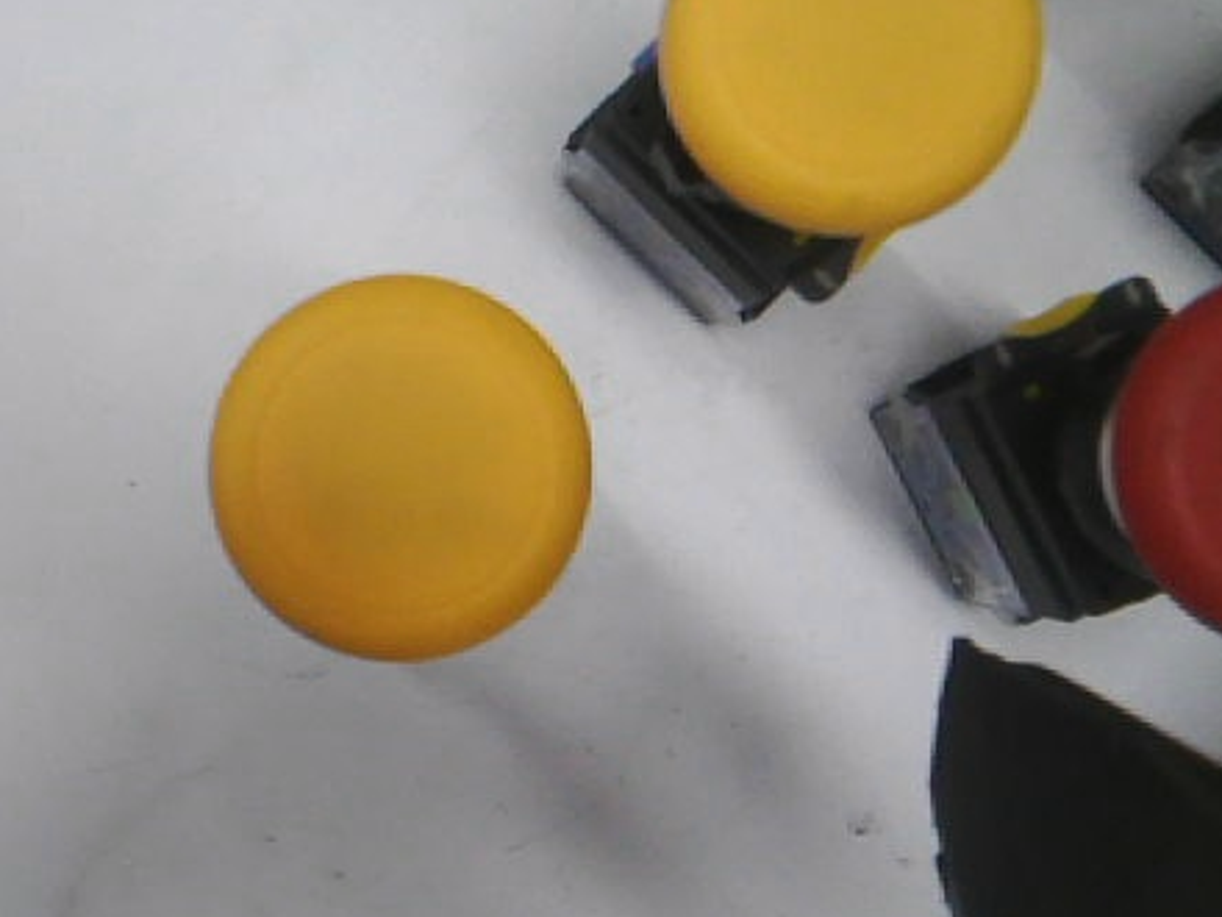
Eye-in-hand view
Is a right pan the correct fix for the yellow push button seen at (398, 462) being off-centre?

no

Would pushing the yellow push button seen at (398, 462) toward the red button seen at (1220, 457) send it rightward in this image?

yes

